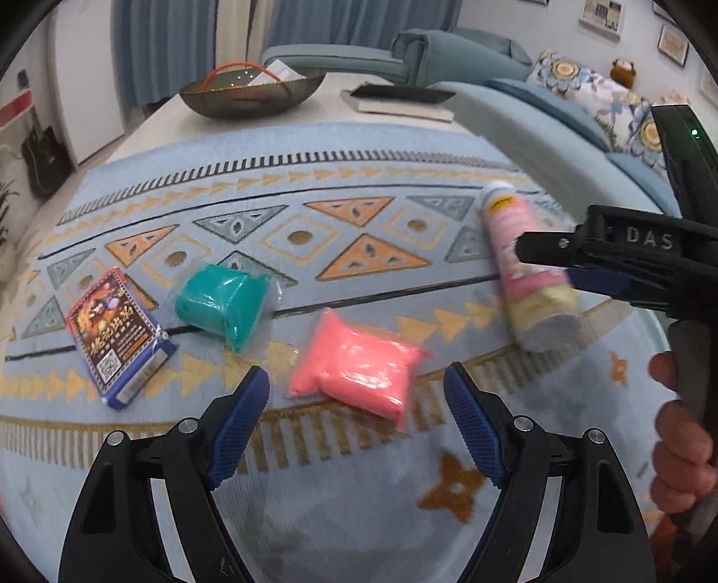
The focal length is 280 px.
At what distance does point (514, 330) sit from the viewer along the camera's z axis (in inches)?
6.50

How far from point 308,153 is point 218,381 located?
0.273 meters

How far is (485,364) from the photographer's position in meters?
0.162

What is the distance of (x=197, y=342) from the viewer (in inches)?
5.72

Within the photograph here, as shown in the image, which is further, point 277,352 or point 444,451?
point 277,352

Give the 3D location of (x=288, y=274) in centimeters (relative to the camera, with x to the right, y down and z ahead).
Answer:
(-4.8, -1.1, 18.5)

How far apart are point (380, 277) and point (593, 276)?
16.4 cm

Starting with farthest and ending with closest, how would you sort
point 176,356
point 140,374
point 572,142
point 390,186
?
1. point 572,142
2. point 390,186
3. point 176,356
4. point 140,374

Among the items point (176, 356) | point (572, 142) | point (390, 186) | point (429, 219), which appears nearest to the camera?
point (176, 356)

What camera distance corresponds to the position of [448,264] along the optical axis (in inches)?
8.37

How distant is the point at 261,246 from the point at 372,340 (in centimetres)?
11.3

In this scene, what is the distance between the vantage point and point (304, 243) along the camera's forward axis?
0.206 metres

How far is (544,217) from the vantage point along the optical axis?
0.296m

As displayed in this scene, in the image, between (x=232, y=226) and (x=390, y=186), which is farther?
(x=390, y=186)

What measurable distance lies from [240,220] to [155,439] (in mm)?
188

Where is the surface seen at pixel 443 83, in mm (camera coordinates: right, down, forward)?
(368, -912, 930)

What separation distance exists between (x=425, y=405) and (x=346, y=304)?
78mm

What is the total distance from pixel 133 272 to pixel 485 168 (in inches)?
17.30

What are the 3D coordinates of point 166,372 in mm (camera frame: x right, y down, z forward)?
(-112, 47, 130)

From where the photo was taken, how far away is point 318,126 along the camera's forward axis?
36.2cm

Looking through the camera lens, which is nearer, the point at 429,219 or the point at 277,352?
the point at 277,352

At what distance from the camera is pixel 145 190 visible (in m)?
0.234

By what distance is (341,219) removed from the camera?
0.228 metres
